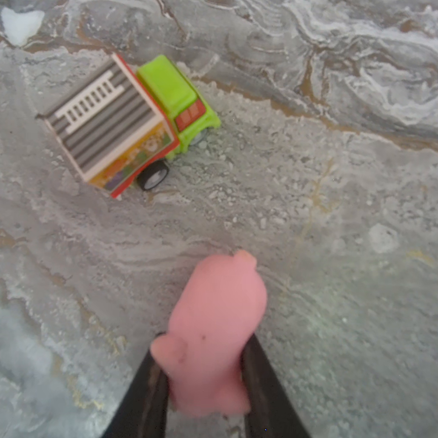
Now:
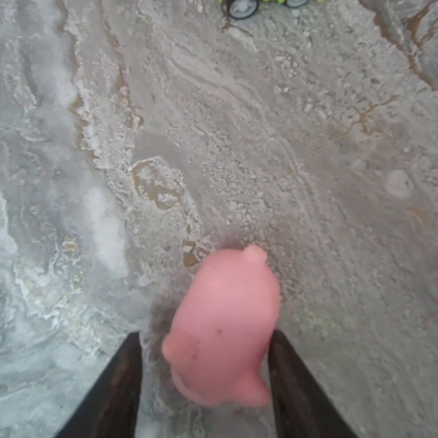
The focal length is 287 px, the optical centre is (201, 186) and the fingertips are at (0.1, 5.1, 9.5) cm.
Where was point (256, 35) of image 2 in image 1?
[180, 187]
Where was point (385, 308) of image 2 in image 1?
out of view
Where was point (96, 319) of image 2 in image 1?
out of view
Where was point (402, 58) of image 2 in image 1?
[316, 123]
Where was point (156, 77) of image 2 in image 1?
[115, 288]
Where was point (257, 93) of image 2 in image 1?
[212, 240]
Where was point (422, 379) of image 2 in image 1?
out of view
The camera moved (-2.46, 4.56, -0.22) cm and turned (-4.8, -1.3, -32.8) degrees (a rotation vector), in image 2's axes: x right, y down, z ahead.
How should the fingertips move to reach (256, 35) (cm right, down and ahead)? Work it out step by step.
Match in image 1: (180, 187)
Lens distortion: small
Corrected for the turn = (180, 187) rotated by (4.8, 1.3, 32.8) degrees = (196, 154)
Disparity in y = 154 − 35 = 119 px
Pixels from centre = 154 − 186 = -32 px
Depth = (focal length × move down − pixels from centre × move ahead) / disparity = (287 × 4.56 − (-32) × (-0.22)) / 119 = (1308.72 − 7.04) / 119 = 1301.68 / 119 = 10.9 cm
Right of the camera ≈ 2.1 cm
Down from the camera ≈ -5.4 cm
From the fingertips = (right, down, depth) − fingertips = (2.1, -5.4, 10.9) − (0.1, 5.1, 9.5) = (2.0, -10.5, 1.4) cm
Between the fingers? no
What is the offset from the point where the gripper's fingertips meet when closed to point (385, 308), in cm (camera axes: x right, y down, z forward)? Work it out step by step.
Match in image 1: out of view, so can't triangulate
Depth ≈ 10.7 cm
Right of the camera ≈ 6.9 cm
Down from the camera ≈ 4.3 cm
From the fingertips = (right, down, depth) − fingertips = (6.9, 4.3, 10.7) − (0.1, 5.1, 9.5) = (6.8, -0.8, 1.2) cm
Between the fingers? no
